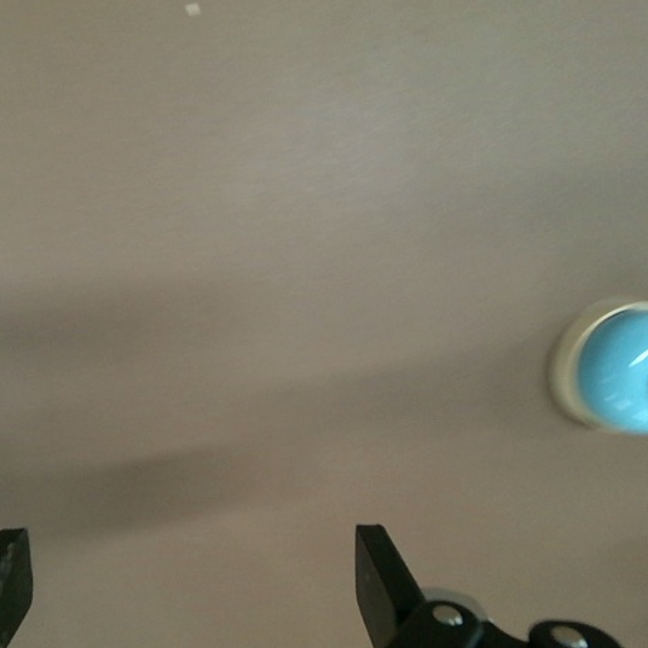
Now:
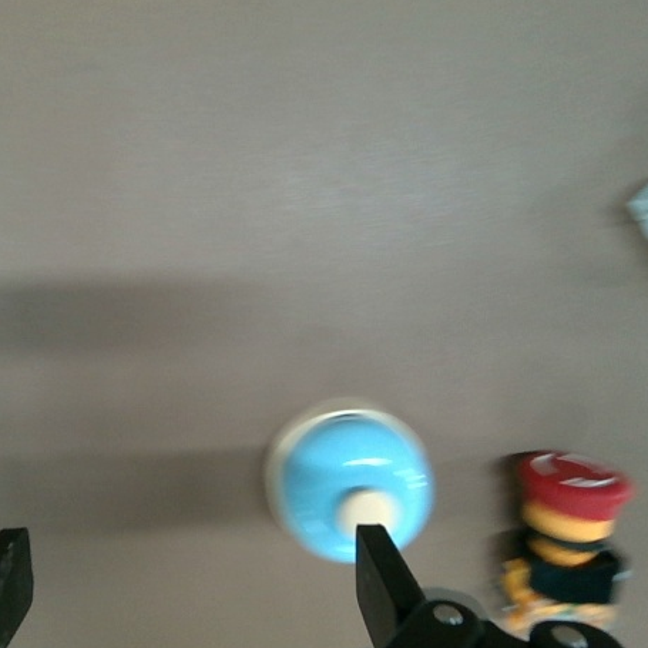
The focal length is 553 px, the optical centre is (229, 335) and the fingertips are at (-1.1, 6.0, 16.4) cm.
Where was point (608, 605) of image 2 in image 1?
out of view
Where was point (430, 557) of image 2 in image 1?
out of view
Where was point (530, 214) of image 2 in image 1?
out of view
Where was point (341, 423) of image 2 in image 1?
[622, 318]
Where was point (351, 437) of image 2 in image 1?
[643, 326]
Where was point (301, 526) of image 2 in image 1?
[611, 408]
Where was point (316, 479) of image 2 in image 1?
[624, 366]
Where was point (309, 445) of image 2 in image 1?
[606, 340]
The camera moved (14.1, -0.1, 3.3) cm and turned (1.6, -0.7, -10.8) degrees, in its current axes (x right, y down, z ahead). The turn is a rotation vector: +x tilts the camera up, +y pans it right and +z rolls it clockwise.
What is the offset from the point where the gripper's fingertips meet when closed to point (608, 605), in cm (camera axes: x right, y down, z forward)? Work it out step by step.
Same point in image 1: out of view, so can't triangulate
Depth by eye ≈ 21.8 cm
Right of the camera ≈ 15.1 cm
Down from the camera ≈ 10.8 cm
Offset = (right, down, depth) - fingertips = (15.1, 10.8, 21.8) - (-1.1, 6.0, 16.4) = (16.2, 4.8, 5.4) cm
Is that point where the fingertips would close? no
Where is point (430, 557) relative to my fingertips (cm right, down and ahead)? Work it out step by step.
Same point in image 1: out of view, so can't triangulate
Depth by eye ≈ 24.4 cm
Right of the camera ≈ 9.0 cm
Down from the camera ≈ 9.9 cm
Offset = (right, down, depth) - fingertips = (9.0, 9.9, 24.4) - (-1.1, 6.0, 16.4) = (10.1, 3.9, 8.0) cm
Is that point where the fingertips would close? no
